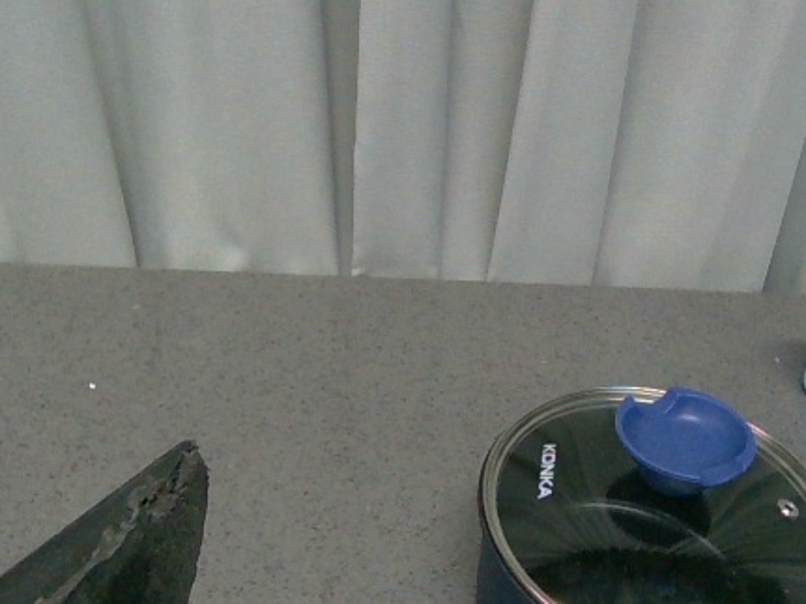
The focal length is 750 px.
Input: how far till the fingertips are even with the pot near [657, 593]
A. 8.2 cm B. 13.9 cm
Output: B. 13.9 cm
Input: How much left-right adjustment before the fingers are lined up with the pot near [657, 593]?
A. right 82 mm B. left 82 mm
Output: A. right 82 mm
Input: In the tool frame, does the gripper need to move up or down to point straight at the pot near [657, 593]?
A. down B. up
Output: A. down
